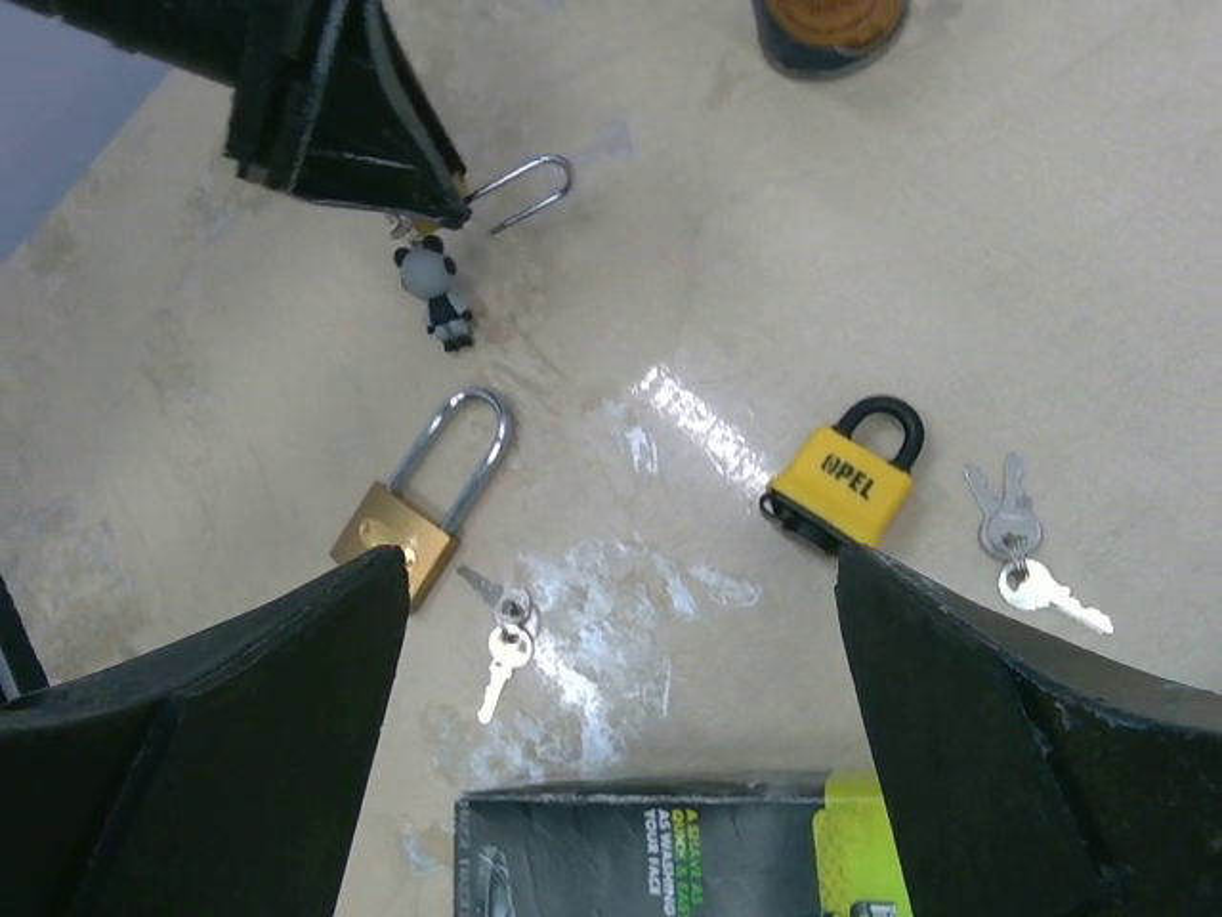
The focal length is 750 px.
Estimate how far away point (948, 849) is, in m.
0.097
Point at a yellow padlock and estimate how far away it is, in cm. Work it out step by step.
Pixel: (837, 497)
Opposite edges: (808, 539), (895, 397)
Apparent size = sqrt((895 - 808)^2 + (539 - 397)^2) = 167 px
True size ≈ 6.9 cm
Depth = focal length * true size / apparent size = 750 * 6.9 / 167 = 31.0 cm
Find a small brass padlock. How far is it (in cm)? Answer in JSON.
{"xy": [384, 520], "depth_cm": 37.0}
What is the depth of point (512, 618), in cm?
35.0
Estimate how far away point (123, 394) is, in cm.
48.0
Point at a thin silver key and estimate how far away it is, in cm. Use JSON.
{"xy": [510, 644], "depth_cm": 34.8}
